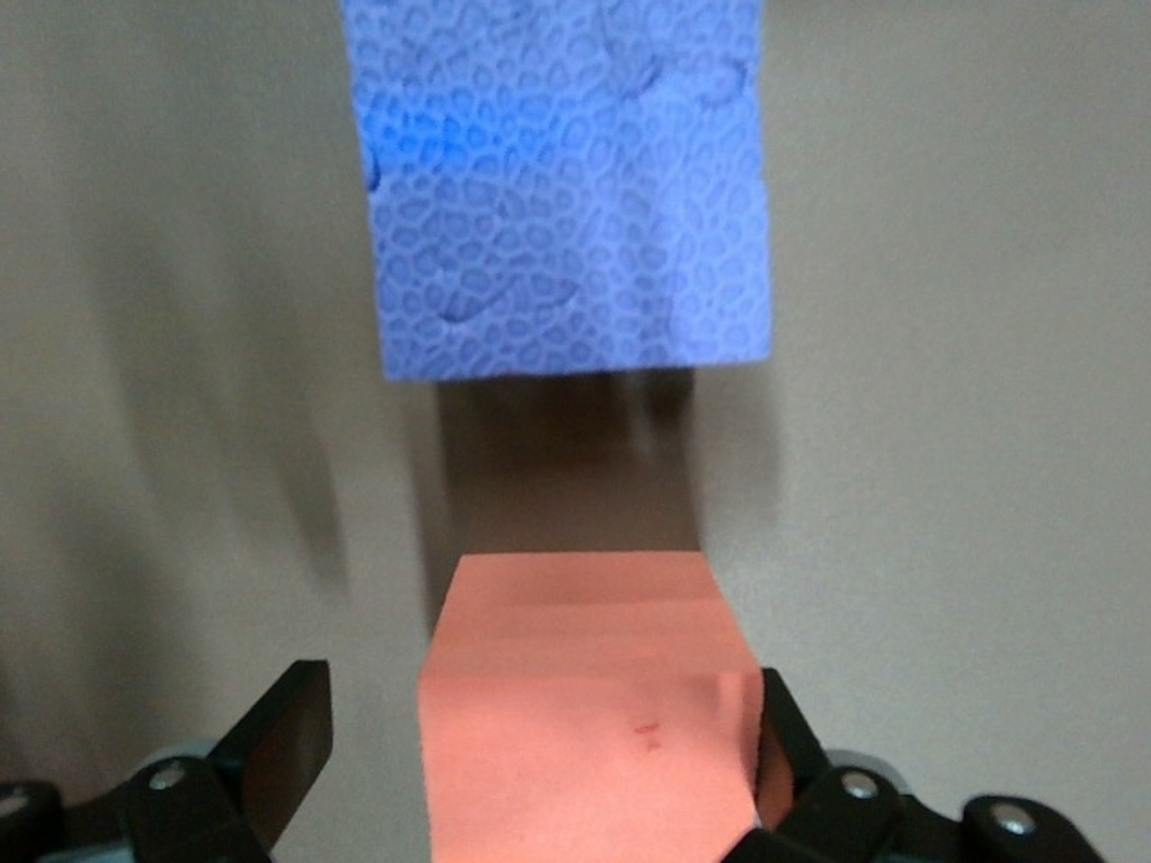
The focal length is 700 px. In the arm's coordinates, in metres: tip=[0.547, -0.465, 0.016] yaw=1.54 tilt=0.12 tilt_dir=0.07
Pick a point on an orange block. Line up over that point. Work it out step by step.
Orange block: at (585, 721)
Where the gripper would land: (537, 702)
Error right in the image: about 0.011 m
Error up in the image: about 0.019 m (as if seen from straight overhead; perspective puts the point's pixel below the landing spot)
Image right, in the arm's axes = (cos(yaw), sin(yaw)) = (cos(1.54), sin(1.54)) = (0.031, 1.000)
Image up, in the arm's axes = (-sin(yaw), cos(yaw)) = (-1.000, 0.031)
Move = error right * image right + error up * image up = 0.011 * (0.031, 1.000) + 0.019 * (-1.000, 0.031) = (-0.019, 0.012) m
New position = tip + move = (0.547, -0.465) + (-0.019, 0.012) = (0.528, -0.453) m
Length of the move = sqrt((-0.019)^2 + 0.012^2) = 0.022 m
Lined up already (within 0.02 m)? 0.022 >= 0.02, so no
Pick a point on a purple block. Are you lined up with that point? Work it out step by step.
Purple block: at (567, 180)
Where the gripper would land: (537, 702)
Error right in the image: about 0.011 m
Error up in the image: about 0.111 m
Image right, in the arm's axes = (cos(yaw), sin(yaw)) = (cos(1.54), sin(1.54)) = (0.031, 1.000)
Image up, in the arm's axes = (-sin(yaw), cos(yaw)) = (-1.000, 0.031)
Move = error right * image right + error up * image up = 0.011 * (0.031, 1.000) + 0.111 * (-1.000, 0.031) = (-0.111, 0.014) m
New position = tip + move = (0.547, -0.465) + (-0.111, 0.014) = (0.436, -0.451) m
Length of the move = sqrt((-0.111)^2 + 0.014^2) = 0.112 m
Lined up (within 0.02 m)? 0.112 >= 0.02, so no
